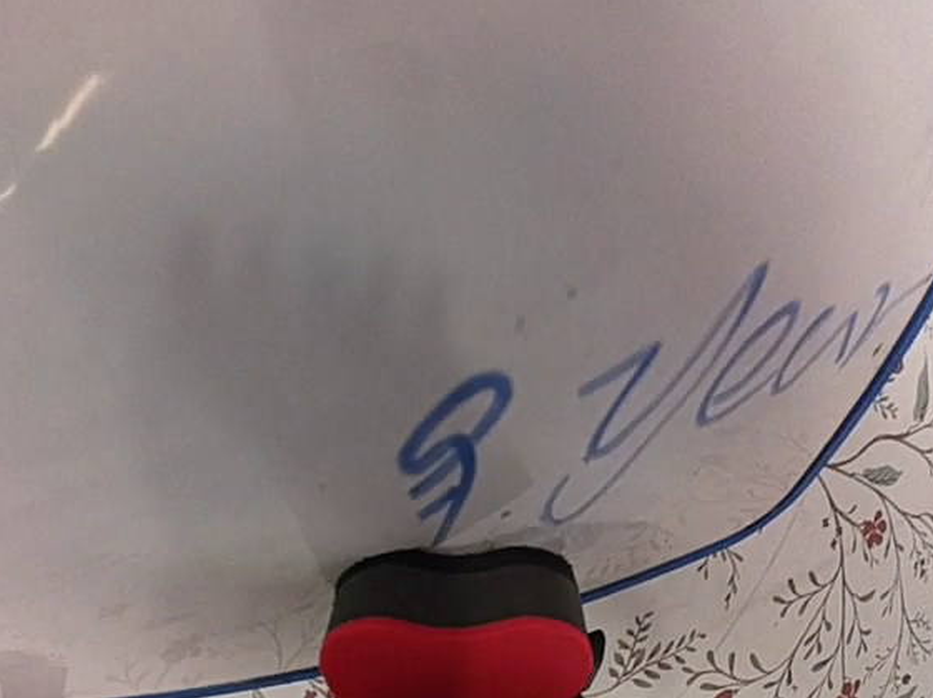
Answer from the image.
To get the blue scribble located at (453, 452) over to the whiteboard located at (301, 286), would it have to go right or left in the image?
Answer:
Left.
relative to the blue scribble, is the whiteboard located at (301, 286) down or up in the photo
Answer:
Up.
